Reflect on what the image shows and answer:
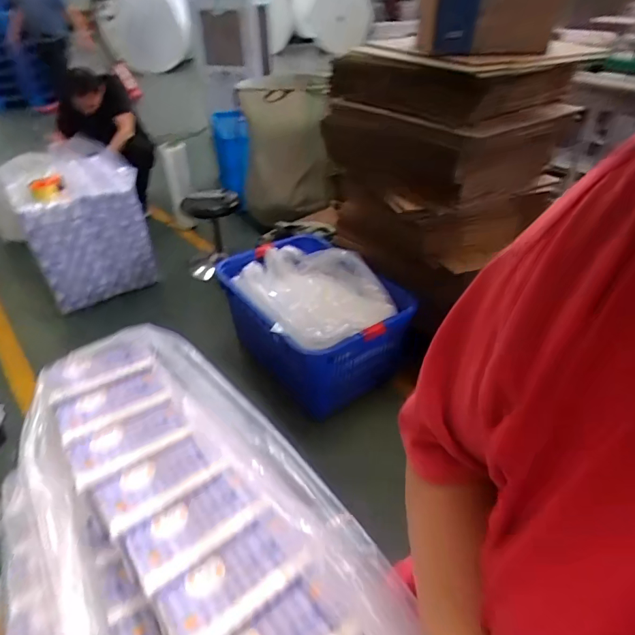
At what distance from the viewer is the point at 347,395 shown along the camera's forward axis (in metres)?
1.619

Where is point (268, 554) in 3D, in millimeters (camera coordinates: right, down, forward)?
(-41, 199, 370)

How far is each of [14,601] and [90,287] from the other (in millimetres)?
1974

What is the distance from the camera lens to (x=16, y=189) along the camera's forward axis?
2189mm

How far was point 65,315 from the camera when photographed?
2.218 m

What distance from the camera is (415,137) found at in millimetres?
1323

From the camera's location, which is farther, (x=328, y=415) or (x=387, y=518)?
(x=328, y=415)

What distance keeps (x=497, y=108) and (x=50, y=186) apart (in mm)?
1892

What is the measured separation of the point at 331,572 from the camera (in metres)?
0.339

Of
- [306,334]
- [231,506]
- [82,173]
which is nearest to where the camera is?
[231,506]

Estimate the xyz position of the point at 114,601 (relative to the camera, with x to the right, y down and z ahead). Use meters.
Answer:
(-0.194, 0.271, 0.422)

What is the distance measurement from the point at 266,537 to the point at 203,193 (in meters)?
2.185

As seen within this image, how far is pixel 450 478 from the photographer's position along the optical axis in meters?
0.276

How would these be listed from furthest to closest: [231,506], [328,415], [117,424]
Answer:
[328,415]
[117,424]
[231,506]

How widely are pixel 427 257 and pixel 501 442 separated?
1.401 meters

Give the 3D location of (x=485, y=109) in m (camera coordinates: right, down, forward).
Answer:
(0.483, -0.599, 1.270)

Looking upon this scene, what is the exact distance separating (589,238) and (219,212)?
7.650 ft

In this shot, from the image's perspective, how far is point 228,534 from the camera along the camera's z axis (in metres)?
0.383

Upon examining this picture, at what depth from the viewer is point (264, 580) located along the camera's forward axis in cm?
35.2

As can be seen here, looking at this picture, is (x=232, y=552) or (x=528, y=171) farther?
(x=528, y=171)

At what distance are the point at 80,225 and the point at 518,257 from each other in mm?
2146

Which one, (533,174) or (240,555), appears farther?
(533,174)

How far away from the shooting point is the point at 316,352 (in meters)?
1.382
